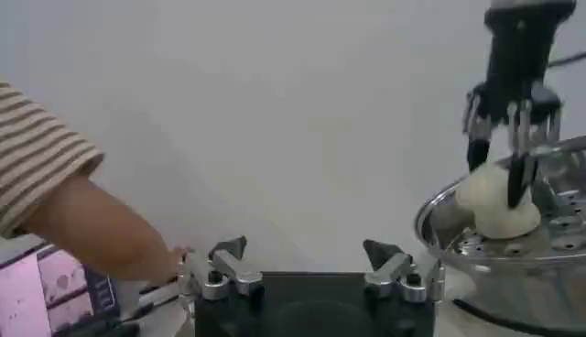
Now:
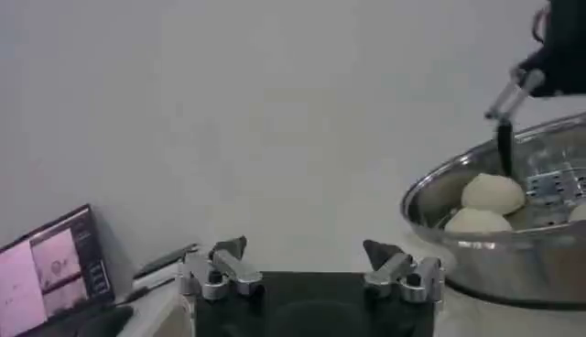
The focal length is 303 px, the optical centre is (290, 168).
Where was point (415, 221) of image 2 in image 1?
[428, 240]
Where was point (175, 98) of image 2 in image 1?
[185, 114]
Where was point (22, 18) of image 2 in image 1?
[41, 38]
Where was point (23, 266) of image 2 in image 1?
[28, 280]
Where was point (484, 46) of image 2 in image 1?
hidden
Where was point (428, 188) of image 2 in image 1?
[440, 207]
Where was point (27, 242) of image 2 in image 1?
[34, 255]
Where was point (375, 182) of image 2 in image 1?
[384, 199]
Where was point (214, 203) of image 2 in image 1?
[222, 219]
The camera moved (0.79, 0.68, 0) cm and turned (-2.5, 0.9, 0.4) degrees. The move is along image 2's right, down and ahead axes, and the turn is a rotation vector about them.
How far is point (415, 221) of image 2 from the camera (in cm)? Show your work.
Match in image 1: (428, 240)
Lens distortion: small
Without the rotation = (428, 240) rotated by (2.5, -0.9, -0.4) degrees = (421, 225)
Disparity in x = 421 - 415 = 6 px, too small to triangulate
Depth by eye: about 40.7 cm
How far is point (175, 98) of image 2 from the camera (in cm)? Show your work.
Match in image 1: (185, 114)
Lens distortion: small
Without the rotation = (185, 114) rotated by (2.5, -0.9, -0.4) degrees = (178, 101)
Disparity in x = 178 - 175 = 3 px, too small to triangulate
Depth by eye: about 69.0 cm
